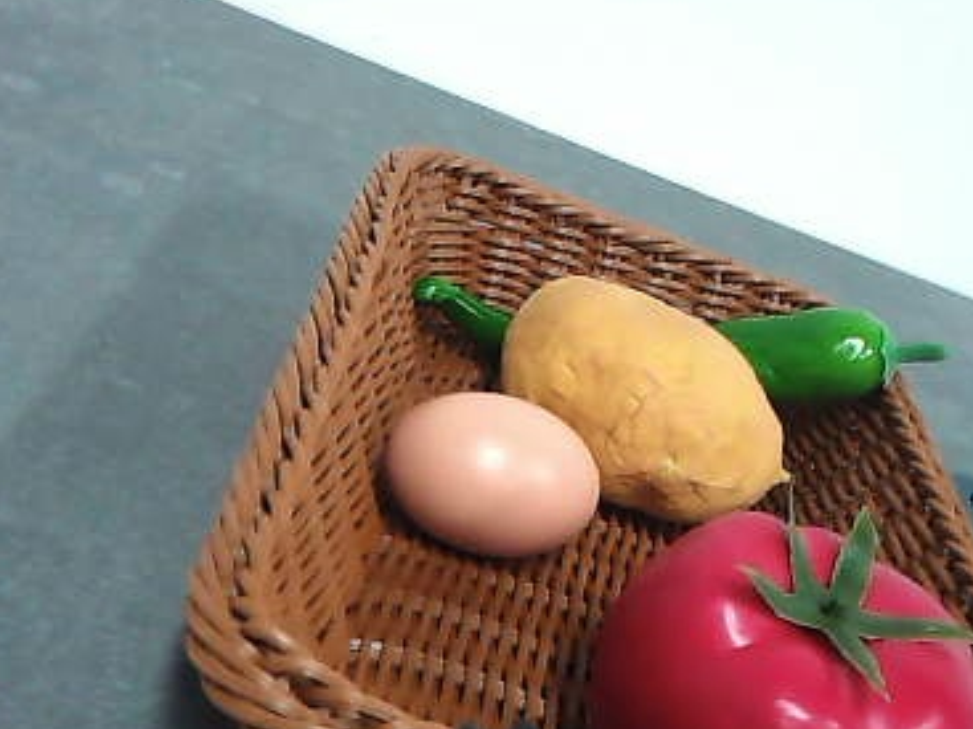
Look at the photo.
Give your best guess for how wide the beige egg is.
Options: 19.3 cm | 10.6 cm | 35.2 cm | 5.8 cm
5.8 cm
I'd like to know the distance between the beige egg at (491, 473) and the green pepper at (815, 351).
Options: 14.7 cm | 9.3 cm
14.7 cm
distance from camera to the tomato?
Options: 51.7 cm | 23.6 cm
23.6 cm
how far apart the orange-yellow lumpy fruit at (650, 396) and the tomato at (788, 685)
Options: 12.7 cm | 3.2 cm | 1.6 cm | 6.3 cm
12.7 cm
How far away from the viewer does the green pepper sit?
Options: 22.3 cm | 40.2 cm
40.2 cm
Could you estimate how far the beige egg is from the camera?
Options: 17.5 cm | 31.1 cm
31.1 cm
